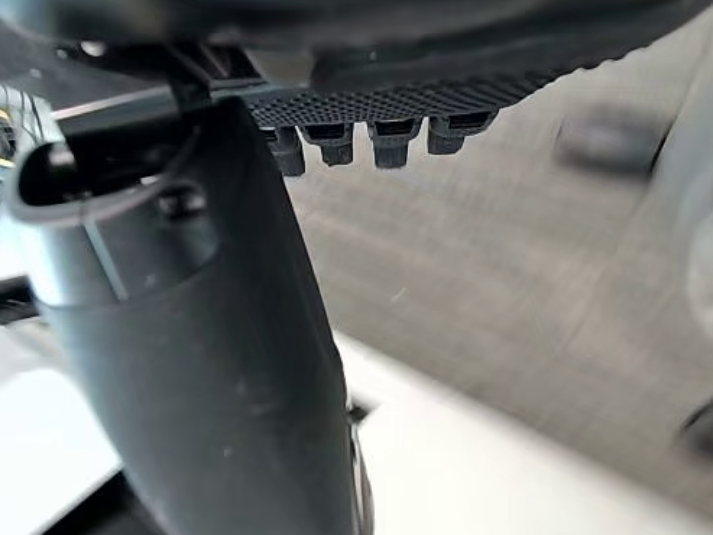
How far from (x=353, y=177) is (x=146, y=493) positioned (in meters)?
0.656

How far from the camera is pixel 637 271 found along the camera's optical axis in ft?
1.838

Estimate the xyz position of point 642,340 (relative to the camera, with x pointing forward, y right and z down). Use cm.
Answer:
(56.8, 36.3, 9.2)

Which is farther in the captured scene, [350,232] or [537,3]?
[350,232]

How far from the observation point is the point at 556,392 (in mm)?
615

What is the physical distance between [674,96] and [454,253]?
32.3cm

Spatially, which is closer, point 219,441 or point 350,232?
point 219,441

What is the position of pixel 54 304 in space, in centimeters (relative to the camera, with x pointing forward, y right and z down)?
(5.4, -3.7, 0.5)

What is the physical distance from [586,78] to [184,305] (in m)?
0.631

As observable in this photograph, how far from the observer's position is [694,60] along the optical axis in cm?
50.0

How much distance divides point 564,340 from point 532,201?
193 mm

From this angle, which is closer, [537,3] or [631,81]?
[537,3]

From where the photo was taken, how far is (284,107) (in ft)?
0.225

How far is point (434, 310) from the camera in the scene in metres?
0.671

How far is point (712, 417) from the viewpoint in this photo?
53.9 cm

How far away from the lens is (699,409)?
546 millimetres

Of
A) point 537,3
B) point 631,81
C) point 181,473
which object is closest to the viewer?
point 537,3

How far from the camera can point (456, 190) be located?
636 millimetres

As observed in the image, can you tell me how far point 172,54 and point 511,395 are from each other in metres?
0.671

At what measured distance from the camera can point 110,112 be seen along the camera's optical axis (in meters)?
0.049

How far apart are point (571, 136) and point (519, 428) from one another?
0.408 meters

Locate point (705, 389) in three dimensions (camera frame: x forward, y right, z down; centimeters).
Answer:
(54.5, 42.3, 14.8)

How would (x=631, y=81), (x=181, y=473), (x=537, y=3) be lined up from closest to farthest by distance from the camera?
(x=537, y=3)
(x=181, y=473)
(x=631, y=81)
